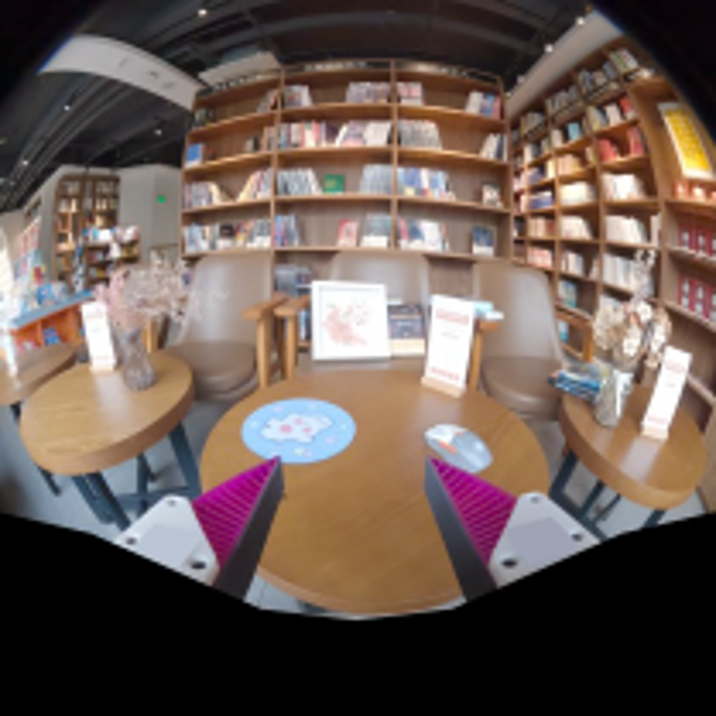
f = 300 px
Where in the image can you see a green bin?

I don't see any green bin in this image.

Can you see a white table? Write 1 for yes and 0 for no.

0

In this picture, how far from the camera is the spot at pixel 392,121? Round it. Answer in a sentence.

From the viewpoint of this photo, the spot at pixel 392,121 is 1.61 m away.

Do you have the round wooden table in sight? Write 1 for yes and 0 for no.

1

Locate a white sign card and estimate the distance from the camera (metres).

450,344, 0.65 m

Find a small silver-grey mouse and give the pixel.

457,447

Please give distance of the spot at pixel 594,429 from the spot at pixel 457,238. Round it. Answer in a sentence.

A string stretched from the spot at pixel 594,429 to the spot at pixel 457,238 would measure 2.01 m.

